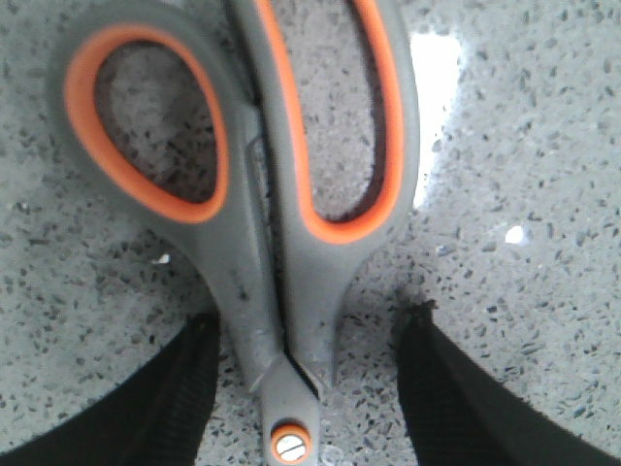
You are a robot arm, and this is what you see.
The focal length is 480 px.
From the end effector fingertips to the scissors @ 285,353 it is 0.6 cm.
